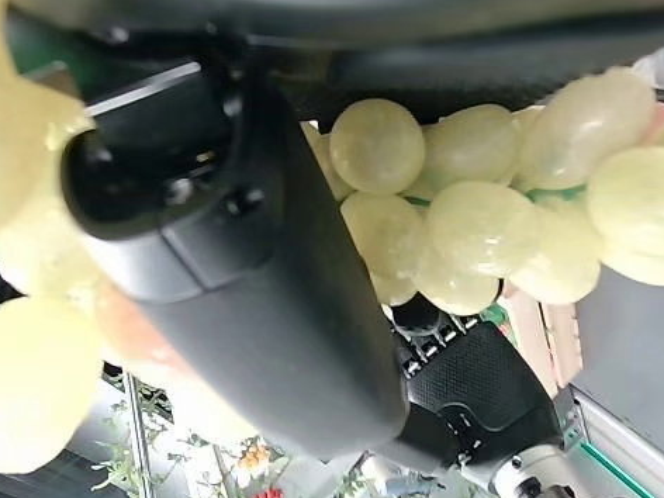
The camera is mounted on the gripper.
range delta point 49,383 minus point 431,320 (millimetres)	-43
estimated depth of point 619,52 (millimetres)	59
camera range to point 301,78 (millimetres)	64
